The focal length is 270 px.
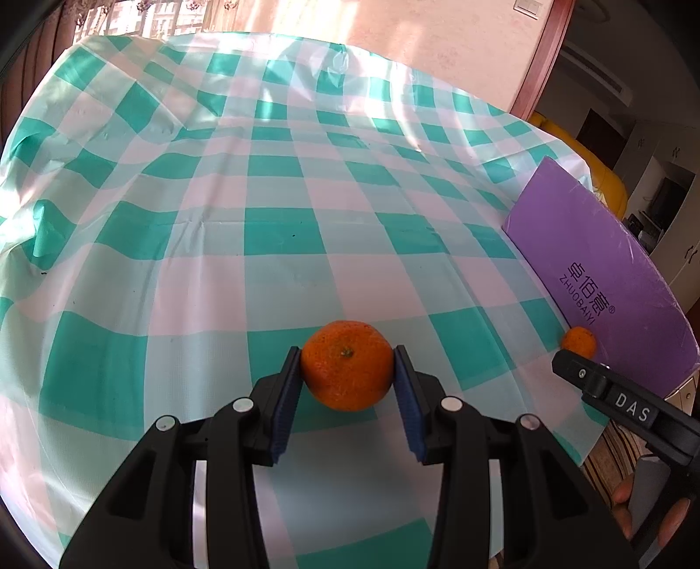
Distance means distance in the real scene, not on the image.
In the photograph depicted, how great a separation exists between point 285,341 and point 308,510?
0.277 ft

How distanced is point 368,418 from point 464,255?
0.582ft

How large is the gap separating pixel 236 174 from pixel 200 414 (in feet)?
0.705

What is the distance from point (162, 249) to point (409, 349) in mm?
171

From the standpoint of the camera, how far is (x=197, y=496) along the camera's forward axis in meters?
0.072

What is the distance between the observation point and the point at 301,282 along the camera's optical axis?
163 millimetres

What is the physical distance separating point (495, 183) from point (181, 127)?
568mm

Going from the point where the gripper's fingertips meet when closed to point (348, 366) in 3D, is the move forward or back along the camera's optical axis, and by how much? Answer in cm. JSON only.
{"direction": "back", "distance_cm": 3.0}

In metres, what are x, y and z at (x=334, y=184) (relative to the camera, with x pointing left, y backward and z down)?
(0.014, -0.256, -0.103)

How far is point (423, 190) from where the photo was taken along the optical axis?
1.008ft

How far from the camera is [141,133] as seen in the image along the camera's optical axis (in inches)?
8.71

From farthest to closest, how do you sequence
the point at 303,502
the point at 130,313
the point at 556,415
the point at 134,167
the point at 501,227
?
the point at 501,227
the point at 134,167
the point at 556,415
the point at 130,313
the point at 303,502

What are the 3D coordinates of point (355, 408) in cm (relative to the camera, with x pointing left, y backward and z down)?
(-0.3, -10.3, 4.9)

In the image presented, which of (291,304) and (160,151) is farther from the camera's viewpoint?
(160,151)

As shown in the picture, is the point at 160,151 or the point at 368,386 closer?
the point at 368,386

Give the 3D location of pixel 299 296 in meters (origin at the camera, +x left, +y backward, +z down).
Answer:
(0.029, -0.156, 0.005)

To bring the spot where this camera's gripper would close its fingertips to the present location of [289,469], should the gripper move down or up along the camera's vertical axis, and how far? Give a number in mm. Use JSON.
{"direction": "down", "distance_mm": 42}

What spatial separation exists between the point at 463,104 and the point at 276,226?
2.030 ft

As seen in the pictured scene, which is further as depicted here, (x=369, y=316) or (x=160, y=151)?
(x=160, y=151)

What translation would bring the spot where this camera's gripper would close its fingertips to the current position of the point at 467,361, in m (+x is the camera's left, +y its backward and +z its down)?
(-0.076, -0.024, 0.012)

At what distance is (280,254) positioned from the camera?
174 mm

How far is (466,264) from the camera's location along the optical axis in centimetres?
22.5

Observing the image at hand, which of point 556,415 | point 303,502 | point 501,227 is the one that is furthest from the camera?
point 501,227

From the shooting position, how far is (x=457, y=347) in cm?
16.0

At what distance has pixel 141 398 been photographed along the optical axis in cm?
9.0

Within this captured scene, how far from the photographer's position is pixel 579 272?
0.643ft

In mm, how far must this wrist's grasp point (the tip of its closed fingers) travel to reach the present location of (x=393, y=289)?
68
